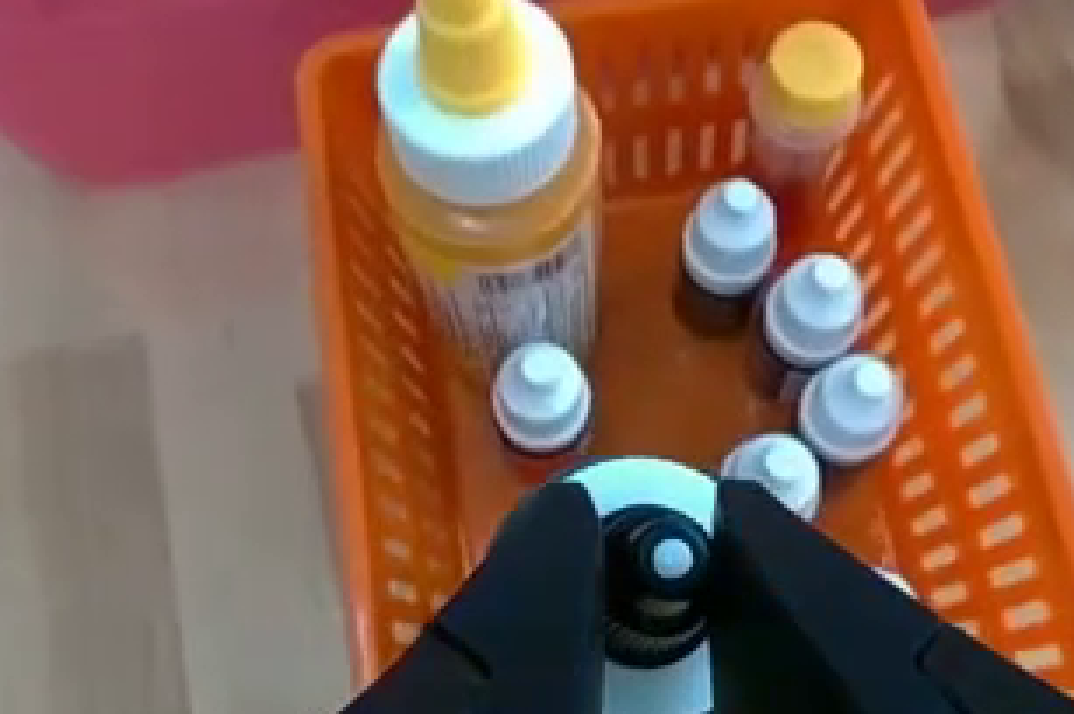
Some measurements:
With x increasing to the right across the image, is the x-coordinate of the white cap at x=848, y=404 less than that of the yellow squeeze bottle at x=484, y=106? no
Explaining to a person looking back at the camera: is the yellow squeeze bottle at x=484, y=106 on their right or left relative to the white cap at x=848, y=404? right
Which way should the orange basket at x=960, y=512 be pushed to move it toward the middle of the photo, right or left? left
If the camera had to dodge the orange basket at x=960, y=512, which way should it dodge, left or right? left
